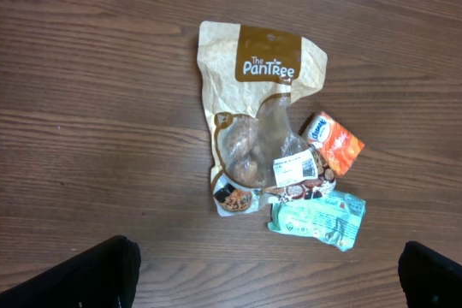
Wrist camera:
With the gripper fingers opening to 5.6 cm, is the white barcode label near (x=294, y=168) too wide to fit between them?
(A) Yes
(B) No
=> (B) No
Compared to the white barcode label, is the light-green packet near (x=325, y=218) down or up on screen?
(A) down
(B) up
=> (A) down
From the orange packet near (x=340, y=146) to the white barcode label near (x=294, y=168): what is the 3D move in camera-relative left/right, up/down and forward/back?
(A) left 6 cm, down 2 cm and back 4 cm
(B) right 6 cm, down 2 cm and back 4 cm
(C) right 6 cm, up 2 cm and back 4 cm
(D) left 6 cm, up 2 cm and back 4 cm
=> (A) left 6 cm, down 2 cm and back 4 cm
